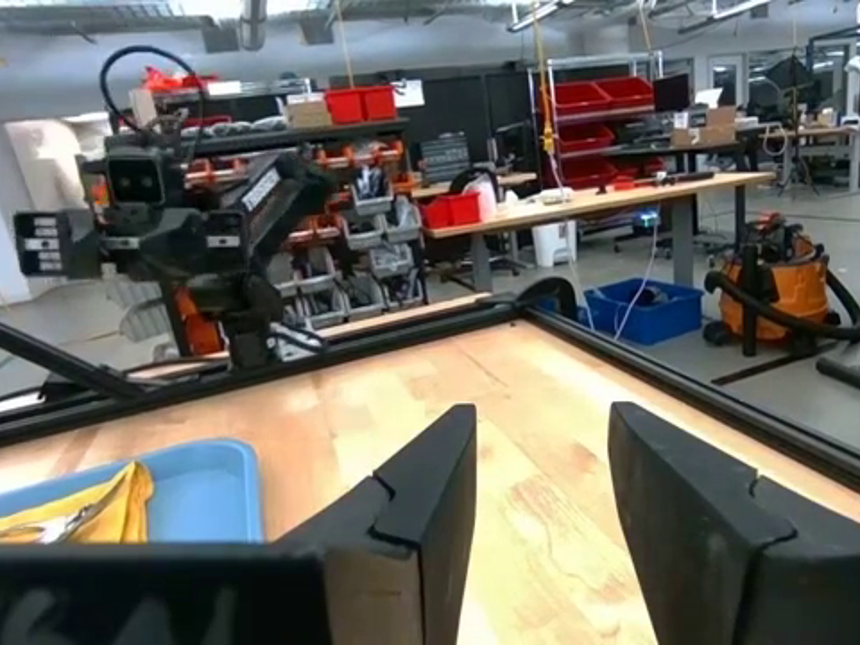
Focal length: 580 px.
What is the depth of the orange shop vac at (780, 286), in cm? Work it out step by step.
Physical size ≈ 55.6 cm
Edges: (774, 214), (786, 342)
Size in the image = sqrt((786 - 774)^2 + (342 - 214)^2) = 129 px
Depth = focal length * physical size / size in the image = 580 * 55.6 / 129 = 250.0 cm
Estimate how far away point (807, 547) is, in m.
0.057
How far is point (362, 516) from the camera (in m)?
0.063
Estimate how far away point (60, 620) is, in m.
0.036
